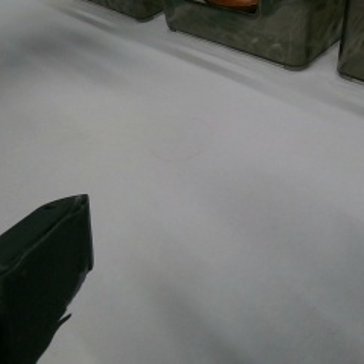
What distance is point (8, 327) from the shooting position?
5.8 cm

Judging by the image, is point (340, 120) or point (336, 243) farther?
point (340, 120)

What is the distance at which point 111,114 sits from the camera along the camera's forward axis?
0.769ft

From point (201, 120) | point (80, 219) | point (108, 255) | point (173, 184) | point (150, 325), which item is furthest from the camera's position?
point (201, 120)

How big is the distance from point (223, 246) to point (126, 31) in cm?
25.8

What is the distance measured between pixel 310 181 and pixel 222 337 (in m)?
0.085

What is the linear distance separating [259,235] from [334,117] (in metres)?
0.091

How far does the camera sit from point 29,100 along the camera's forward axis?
0.890 feet

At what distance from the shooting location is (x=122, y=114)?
232mm

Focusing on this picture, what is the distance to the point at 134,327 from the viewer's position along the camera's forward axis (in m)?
0.133

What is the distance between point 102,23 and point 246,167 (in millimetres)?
259

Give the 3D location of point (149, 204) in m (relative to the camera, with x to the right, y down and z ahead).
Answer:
(-0.016, 0.011, 0.173)

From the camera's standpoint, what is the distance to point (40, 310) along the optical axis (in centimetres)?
6.7

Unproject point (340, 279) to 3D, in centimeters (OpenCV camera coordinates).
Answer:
(6.3, 3.9, 12.6)

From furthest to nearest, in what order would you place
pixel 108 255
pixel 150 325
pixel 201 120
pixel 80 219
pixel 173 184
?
pixel 201 120 → pixel 173 184 → pixel 108 255 → pixel 150 325 → pixel 80 219

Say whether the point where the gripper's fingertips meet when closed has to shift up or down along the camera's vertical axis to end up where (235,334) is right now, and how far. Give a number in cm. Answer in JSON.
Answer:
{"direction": "down", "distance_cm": 5.1}

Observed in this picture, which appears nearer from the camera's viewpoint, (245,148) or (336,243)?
(336,243)

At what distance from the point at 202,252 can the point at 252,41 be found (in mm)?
167

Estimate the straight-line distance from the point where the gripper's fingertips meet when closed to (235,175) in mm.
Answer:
64

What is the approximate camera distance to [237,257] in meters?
0.142

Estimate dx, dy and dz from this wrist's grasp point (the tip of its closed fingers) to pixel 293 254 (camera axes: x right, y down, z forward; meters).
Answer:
(0.029, 0.024, 0.026)

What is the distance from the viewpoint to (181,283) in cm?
14.1

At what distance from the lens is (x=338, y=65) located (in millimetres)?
208

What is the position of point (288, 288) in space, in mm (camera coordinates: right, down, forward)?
(43, 43, 128)

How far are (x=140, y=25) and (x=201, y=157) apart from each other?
0.663 ft

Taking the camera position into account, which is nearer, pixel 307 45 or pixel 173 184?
pixel 173 184

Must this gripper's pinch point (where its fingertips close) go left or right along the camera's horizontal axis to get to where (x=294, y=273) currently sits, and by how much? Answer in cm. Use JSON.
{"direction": "right", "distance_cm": 2.8}
